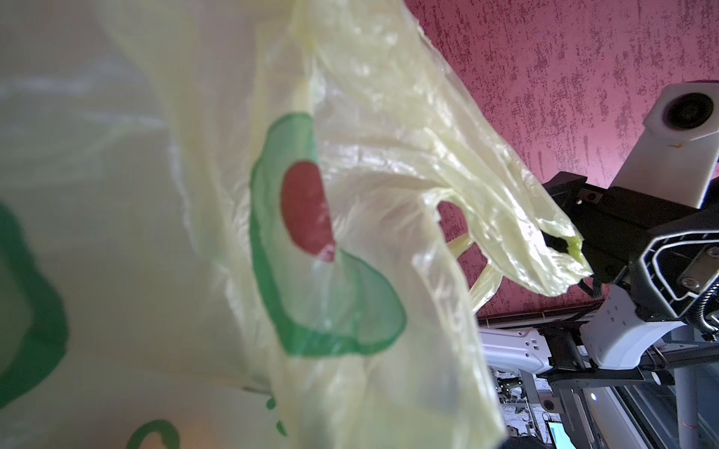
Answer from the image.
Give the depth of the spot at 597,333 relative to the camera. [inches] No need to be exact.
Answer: 14 inches
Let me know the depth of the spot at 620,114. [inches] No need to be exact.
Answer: 21 inches
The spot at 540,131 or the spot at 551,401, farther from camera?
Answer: the spot at 540,131
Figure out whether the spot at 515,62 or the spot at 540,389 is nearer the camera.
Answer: the spot at 540,389
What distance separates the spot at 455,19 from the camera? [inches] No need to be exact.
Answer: 22 inches
